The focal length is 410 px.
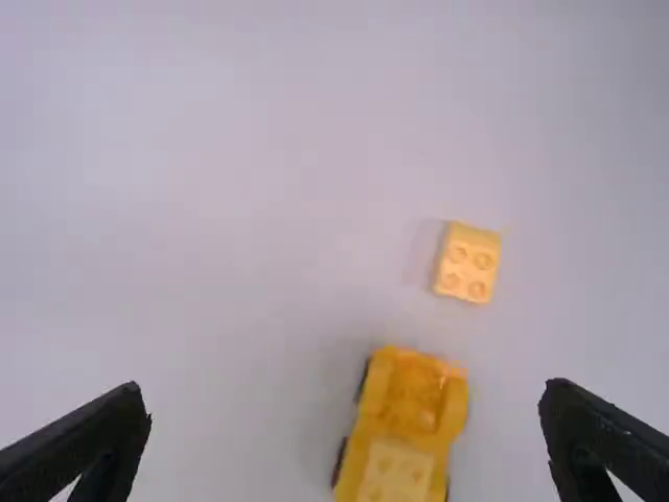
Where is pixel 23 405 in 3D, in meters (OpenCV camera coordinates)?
(-0.192, 0.090, 0.242)

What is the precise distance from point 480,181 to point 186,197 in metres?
0.181

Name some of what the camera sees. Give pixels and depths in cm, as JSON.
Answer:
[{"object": "four-stud block", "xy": [467, 263], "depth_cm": 22.2}, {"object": "wheeled yellow vehicle", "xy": [408, 413], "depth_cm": 20.6}]

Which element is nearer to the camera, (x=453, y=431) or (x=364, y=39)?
(x=453, y=431)

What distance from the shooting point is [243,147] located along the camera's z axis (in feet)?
0.841

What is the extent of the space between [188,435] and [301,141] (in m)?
0.188

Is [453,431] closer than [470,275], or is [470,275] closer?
[453,431]

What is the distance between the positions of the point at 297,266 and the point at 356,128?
3.69 inches

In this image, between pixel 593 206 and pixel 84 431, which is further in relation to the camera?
pixel 593 206

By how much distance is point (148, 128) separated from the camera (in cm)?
26.1

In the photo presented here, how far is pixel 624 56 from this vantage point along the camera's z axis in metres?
0.254

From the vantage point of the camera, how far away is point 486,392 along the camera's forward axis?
0.232 m

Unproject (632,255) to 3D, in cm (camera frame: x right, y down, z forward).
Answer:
(17.1, 0.0, 23.8)

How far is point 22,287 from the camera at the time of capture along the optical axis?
0.251 metres

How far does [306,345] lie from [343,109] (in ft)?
0.484

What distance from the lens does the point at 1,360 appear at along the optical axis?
24.6cm

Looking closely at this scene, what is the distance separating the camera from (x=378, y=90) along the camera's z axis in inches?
10.14

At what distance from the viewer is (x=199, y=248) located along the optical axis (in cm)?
24.9
